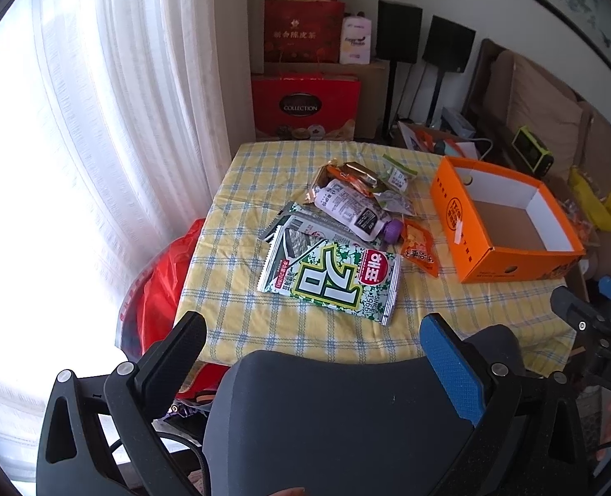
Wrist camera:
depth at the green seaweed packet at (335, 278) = 263 millimetres.
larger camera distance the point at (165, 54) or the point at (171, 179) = The point at (171, 179).
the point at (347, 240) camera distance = 297 millimetres.
